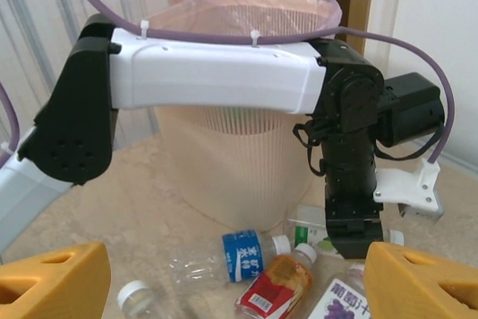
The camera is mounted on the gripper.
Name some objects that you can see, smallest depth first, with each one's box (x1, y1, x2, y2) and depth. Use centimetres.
1. clear plastic bottle: [170, 230, 291, 293]; 45.0 cm
2. plastic bottle blue label: [222, 230, 263, 282]; 45.4 cm

